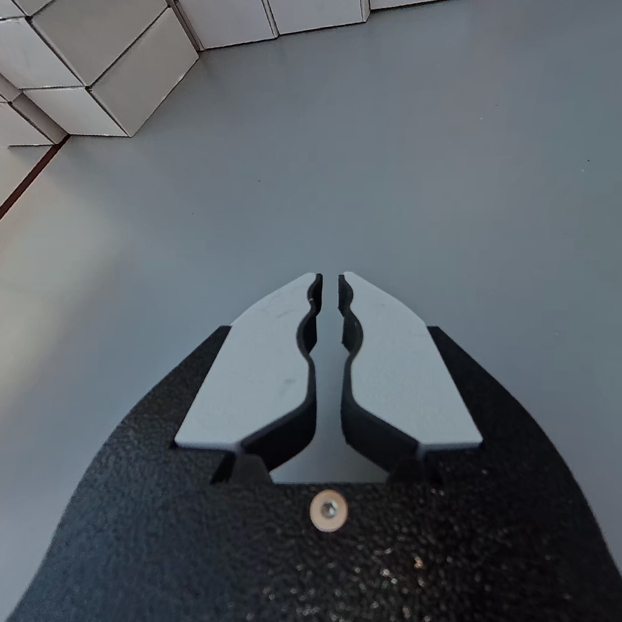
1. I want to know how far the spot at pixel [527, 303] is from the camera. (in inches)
6.1 in
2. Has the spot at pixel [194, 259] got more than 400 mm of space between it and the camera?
no
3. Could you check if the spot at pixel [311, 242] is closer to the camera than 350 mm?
yes
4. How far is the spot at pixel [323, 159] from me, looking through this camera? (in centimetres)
24.8 cm
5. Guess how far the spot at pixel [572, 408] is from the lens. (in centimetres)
13.1 cm
